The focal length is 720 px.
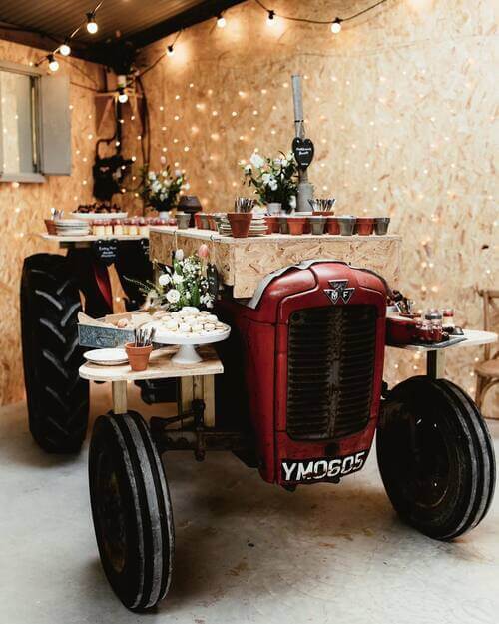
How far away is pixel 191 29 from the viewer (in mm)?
6254

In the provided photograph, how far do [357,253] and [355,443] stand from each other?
0.89 m

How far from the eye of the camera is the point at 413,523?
11.5 ft

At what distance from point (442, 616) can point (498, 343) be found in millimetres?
2785

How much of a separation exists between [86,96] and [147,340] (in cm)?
404

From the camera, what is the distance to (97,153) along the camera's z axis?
255 inches

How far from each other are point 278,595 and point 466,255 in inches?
124

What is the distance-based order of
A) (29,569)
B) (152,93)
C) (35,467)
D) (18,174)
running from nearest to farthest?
(29,569)
(35,467)
(18,174)
(152,93)

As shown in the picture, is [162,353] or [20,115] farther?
[20,115]

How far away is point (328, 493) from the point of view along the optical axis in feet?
13.0

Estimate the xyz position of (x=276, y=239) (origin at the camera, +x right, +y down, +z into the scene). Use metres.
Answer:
(0.12, -0.33, 3.22)

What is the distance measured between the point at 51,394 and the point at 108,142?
10.1 ft

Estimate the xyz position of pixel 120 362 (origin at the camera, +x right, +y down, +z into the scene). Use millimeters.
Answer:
(-530, 209, 2959)

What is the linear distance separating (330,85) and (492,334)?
279cm

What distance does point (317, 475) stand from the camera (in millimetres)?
3090

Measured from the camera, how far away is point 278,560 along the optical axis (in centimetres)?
321

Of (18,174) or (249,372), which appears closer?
(249,372)

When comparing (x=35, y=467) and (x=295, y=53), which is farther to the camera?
(x=295, y=53)

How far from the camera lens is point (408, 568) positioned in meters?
3.12

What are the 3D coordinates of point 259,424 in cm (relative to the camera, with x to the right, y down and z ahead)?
(5, 48, 310)

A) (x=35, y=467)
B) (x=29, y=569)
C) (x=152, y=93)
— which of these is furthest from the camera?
(x=152, y=93)

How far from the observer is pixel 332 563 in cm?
318

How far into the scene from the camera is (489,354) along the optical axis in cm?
509
